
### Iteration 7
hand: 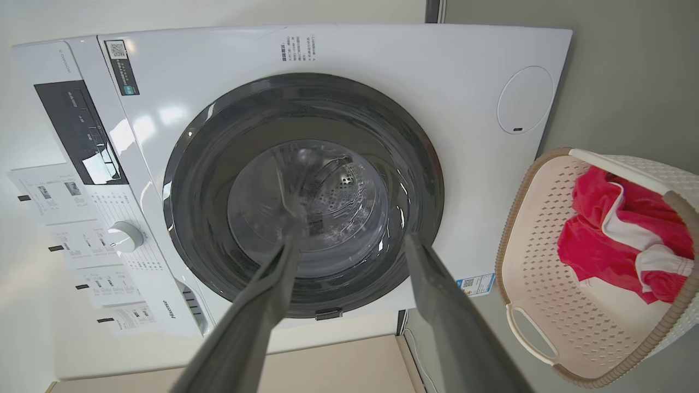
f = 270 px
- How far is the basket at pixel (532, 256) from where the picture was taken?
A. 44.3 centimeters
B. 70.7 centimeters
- A

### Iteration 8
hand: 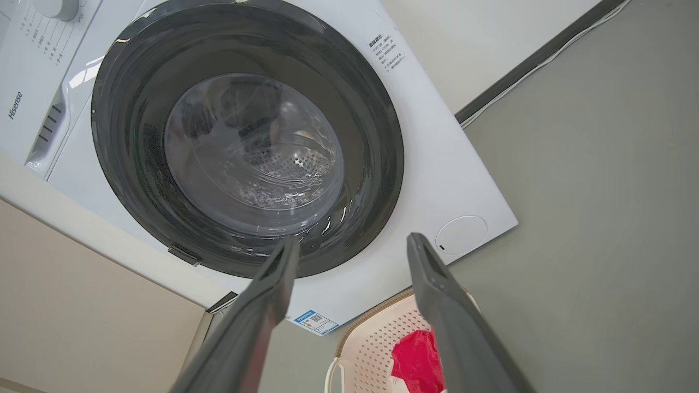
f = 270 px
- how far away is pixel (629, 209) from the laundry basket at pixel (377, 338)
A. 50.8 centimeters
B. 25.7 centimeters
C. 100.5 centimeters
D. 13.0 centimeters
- A
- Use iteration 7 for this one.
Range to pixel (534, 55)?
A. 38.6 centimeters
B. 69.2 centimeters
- A

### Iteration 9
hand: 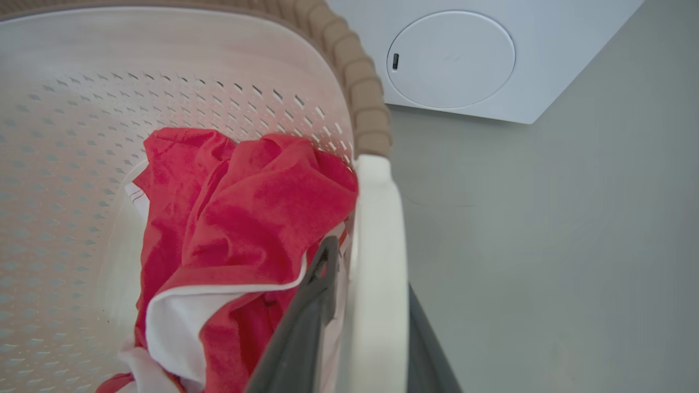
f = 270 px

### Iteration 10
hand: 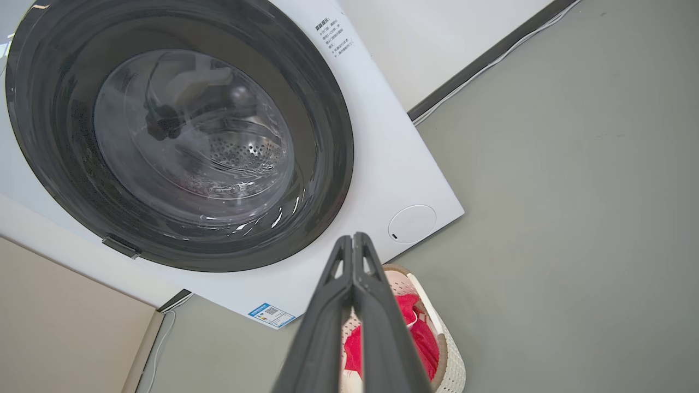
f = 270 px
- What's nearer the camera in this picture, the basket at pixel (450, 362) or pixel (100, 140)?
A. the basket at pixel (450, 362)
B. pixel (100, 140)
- A
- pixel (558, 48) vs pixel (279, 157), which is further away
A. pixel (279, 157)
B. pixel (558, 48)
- B
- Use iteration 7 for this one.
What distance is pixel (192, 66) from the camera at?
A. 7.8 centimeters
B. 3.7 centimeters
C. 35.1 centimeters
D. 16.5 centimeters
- C
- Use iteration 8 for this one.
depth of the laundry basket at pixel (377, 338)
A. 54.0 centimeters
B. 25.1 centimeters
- A
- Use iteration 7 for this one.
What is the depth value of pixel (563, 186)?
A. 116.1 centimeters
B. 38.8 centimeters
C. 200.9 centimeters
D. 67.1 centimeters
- B
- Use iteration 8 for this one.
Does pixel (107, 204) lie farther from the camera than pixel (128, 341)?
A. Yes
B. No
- B
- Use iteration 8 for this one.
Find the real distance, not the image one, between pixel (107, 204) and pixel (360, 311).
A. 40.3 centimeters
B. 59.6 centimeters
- B
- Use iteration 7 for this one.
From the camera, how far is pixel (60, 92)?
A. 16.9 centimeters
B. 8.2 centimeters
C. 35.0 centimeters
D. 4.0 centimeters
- C
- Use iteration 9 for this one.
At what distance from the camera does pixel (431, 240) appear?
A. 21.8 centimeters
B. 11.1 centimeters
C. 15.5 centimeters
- A
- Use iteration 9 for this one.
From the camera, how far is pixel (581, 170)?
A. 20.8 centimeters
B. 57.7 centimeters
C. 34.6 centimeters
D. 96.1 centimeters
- A
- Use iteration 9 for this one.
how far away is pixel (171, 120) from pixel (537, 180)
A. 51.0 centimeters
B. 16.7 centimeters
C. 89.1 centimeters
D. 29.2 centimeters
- D
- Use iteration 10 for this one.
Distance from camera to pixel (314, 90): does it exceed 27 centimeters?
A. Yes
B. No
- A
